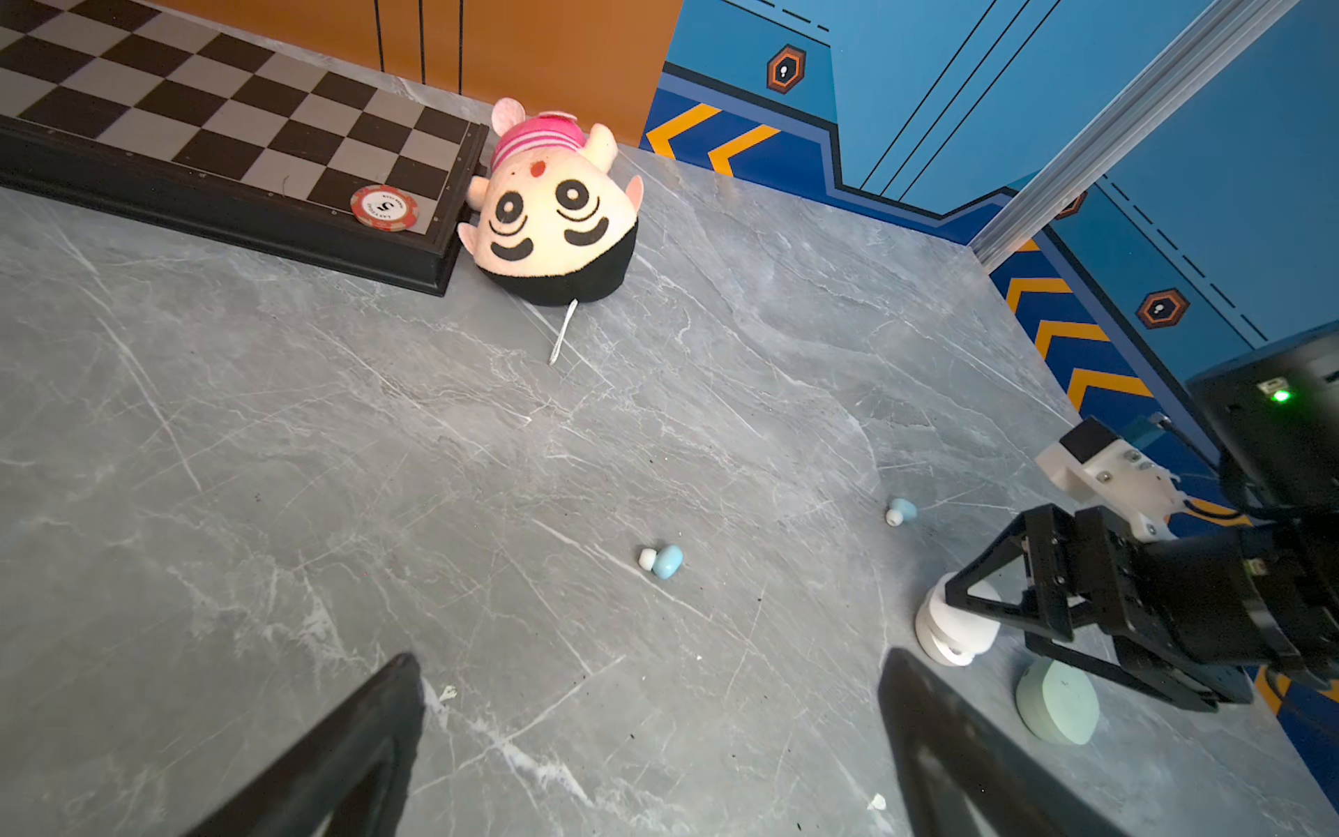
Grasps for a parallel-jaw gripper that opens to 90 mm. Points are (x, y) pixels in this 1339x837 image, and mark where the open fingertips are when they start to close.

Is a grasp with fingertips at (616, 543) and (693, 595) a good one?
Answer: Yes

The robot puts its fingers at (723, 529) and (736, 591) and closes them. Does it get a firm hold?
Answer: No

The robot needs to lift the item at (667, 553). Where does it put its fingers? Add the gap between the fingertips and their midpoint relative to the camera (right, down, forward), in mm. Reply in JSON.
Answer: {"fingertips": [[653, 535], [663, 600]], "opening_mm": 38, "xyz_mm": [3, 92, 294]}

